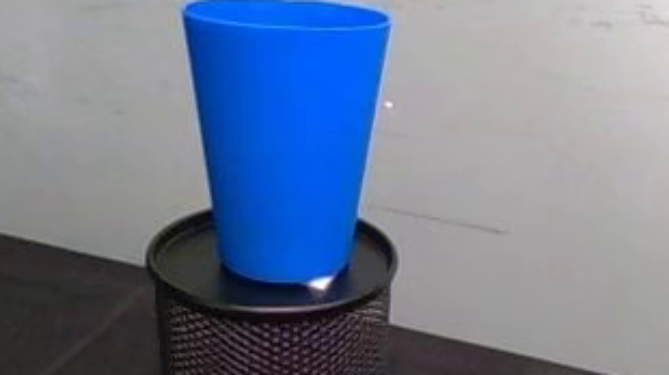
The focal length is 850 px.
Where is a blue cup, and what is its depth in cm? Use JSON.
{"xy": [283, 70], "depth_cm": 23.4}
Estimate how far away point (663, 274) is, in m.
0.664
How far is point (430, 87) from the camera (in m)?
0.666
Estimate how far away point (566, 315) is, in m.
0.709
